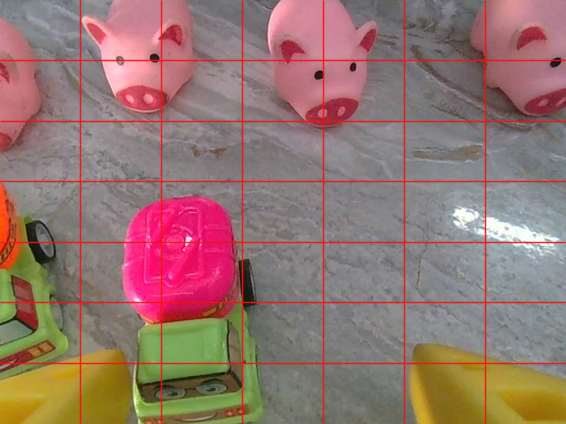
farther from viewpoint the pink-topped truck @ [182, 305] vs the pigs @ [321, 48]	the pigs
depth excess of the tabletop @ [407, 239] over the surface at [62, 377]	5.4 cm
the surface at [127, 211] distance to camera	13.4 cm
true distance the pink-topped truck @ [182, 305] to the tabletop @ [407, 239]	7.3 cm
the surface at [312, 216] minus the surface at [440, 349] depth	4.6 cm
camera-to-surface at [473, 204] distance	13.6 cm
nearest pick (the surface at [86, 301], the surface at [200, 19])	the surface at [86, 301]
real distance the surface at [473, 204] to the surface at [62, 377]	12.1 cm
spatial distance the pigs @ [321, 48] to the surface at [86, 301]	10.3 cm
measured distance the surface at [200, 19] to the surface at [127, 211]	8.9 cm
